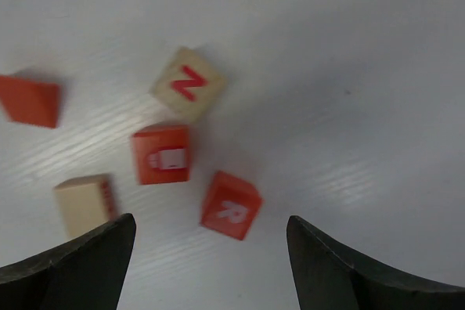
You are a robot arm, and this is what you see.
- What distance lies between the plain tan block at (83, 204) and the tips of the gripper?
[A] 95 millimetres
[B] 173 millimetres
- A
